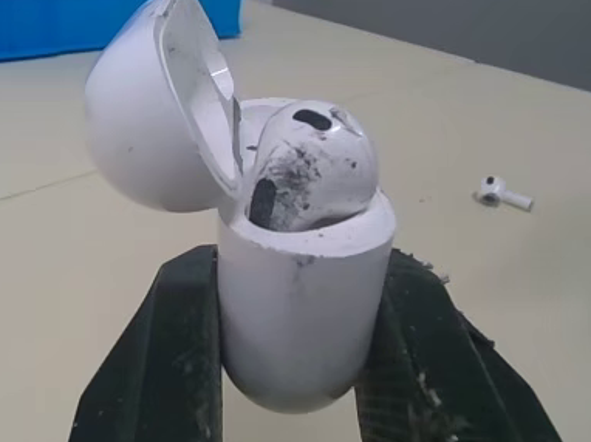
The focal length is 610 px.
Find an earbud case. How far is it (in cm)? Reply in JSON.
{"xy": [305, 292], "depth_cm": 6.5}
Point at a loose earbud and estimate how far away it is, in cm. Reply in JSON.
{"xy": [503, 195], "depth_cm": 34.0}
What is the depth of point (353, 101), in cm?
48.2
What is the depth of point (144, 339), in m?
0.066
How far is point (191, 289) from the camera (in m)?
0.072
